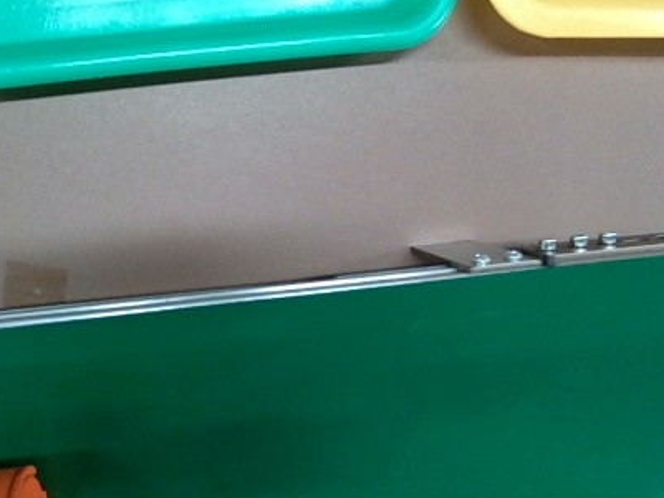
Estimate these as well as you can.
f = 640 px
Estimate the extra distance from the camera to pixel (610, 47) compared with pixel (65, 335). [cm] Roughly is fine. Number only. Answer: 10
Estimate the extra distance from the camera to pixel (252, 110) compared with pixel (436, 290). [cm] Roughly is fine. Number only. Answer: 4
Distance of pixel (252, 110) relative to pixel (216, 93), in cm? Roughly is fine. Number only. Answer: 2
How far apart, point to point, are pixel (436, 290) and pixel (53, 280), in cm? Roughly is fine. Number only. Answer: 18
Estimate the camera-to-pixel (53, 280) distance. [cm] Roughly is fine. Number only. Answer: 30
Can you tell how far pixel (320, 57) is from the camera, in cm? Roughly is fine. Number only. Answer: 31
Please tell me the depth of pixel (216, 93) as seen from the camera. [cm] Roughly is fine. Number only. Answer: 31
